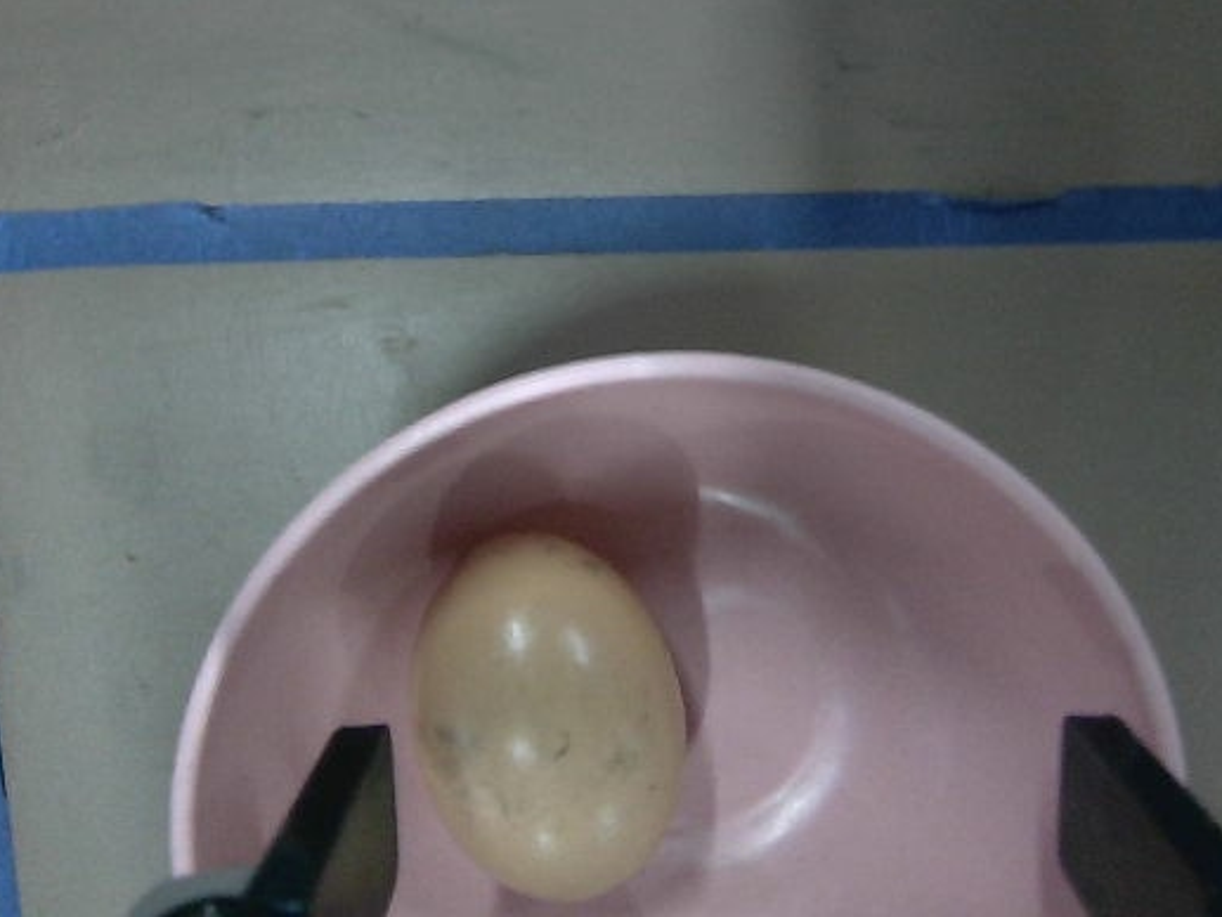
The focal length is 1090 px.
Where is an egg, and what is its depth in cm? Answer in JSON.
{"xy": [549, 703], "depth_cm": 16.1}
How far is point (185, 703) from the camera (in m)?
0.201
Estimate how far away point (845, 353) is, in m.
0.192
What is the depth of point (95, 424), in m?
0.194
